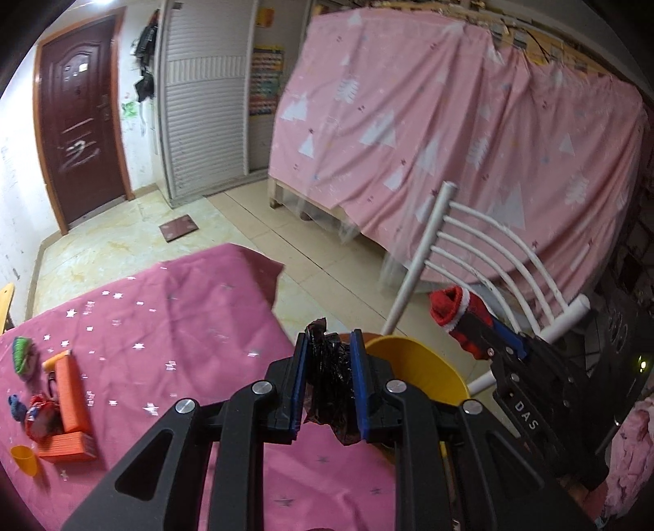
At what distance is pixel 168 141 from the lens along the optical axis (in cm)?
137.4

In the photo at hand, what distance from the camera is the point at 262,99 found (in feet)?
5.699

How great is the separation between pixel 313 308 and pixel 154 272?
986mm

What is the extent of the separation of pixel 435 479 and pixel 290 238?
1629 mm

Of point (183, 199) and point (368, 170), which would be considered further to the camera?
point (183, 199)

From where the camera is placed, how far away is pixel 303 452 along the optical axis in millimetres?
170

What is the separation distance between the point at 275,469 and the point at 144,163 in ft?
8.671

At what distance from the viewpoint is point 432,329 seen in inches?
48.26

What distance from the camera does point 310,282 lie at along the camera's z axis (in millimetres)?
1360

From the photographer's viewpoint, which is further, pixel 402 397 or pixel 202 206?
pixel 202 206

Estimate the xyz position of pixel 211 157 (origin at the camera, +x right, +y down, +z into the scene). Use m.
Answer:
(-0.965, -0.996, 1.740)

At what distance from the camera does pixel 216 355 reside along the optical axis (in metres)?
0.223

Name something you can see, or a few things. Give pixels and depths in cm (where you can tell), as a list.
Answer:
- crumpled black plastic bag [329,382]: 10.1 cm
- yellow bin [413,368]: 43.2 cm
- red wrapper [41,419]
- orange box [70,404]
- pink curtain [450,123]: 85.4 cm
- small yellow cup [25,460]

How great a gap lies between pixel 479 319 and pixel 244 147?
7.416ft

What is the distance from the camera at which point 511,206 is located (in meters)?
0.860

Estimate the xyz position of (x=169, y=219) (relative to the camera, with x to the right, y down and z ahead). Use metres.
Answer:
(-1.237, -0.455, 1.629)

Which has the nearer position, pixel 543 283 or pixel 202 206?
pixel 543 283

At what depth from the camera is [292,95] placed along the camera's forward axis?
129.7 cm
